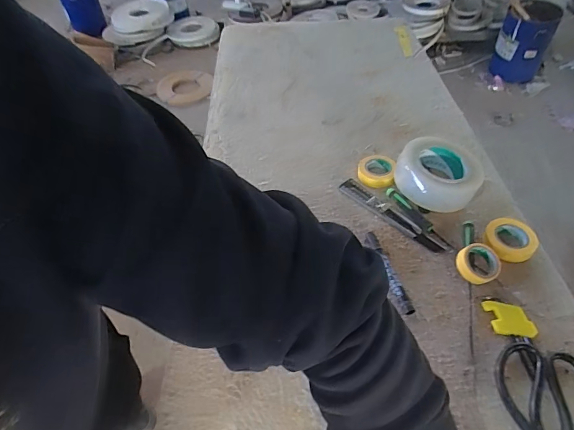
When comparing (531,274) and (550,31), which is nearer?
(531,274)

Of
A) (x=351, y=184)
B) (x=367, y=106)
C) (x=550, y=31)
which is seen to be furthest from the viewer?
(x=550, y=31)

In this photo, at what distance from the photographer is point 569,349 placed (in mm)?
450

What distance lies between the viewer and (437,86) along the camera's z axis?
831 millimetres

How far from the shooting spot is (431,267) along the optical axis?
1.757 ft

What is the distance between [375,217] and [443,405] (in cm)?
37.0

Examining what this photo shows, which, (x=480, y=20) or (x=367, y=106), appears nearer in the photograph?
(x=367, y=106)

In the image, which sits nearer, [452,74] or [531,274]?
[531,274]

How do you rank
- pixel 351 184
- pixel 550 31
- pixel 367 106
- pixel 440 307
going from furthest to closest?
pixel 550 31 → pixel 367 106 → pixel 351 184 → pixel 440 307

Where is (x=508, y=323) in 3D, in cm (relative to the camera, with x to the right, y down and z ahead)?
(26.6, 13.1, 46.9)

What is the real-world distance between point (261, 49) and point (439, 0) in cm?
191.2

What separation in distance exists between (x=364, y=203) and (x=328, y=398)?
395 millimetres

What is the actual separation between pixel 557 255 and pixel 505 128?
718mm

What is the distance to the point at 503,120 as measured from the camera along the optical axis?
2.138m

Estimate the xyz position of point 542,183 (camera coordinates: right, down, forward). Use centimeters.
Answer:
(131.6, -16.1, 201.1)

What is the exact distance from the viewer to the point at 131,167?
212 millimetres

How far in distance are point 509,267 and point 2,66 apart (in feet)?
1.878

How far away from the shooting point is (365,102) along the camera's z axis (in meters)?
0.827

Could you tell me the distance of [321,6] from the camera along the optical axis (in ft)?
8.353

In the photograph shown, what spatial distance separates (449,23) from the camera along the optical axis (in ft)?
7.827

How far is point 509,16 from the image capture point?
7.056ft

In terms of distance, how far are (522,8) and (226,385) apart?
2.488 m

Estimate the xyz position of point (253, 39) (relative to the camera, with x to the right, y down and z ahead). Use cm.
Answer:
(-8.9, -47.2, 105.0)
